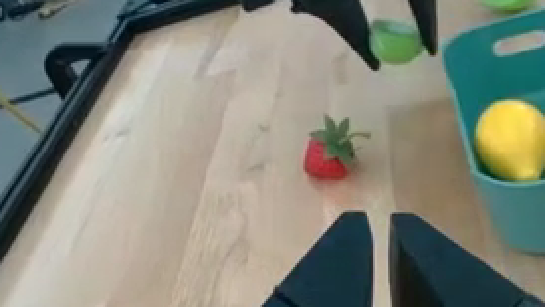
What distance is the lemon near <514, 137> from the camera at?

About 33.7 centimeters.

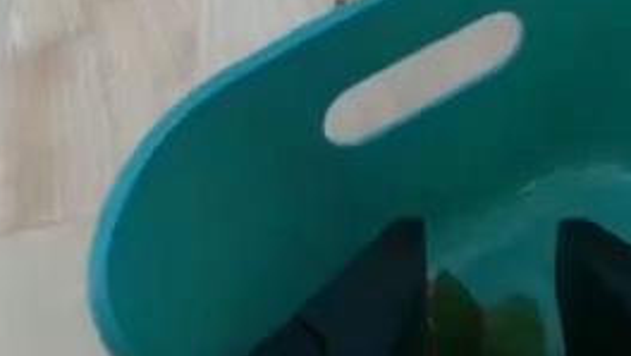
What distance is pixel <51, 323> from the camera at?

About 15.7 centimeters.

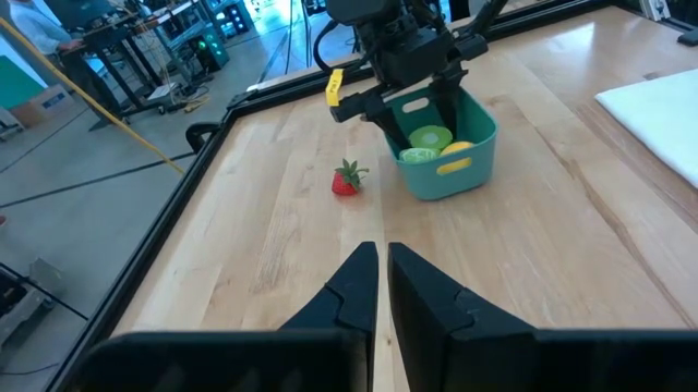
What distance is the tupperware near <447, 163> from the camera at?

About 33.1 centimeters.

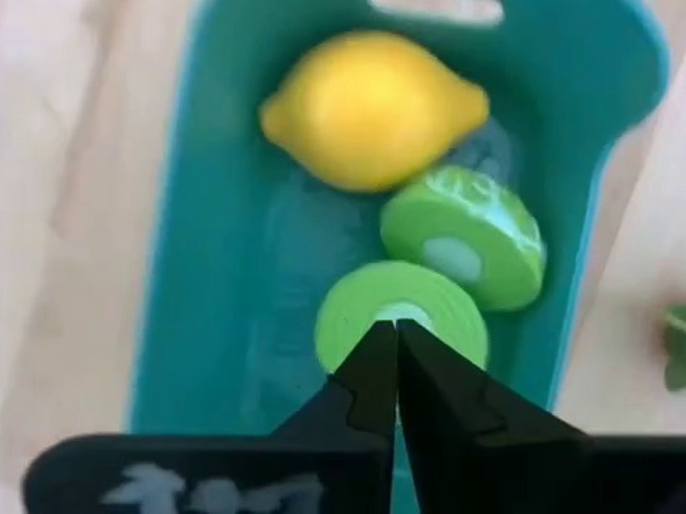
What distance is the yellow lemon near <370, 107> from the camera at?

About 11.7 centimeters.

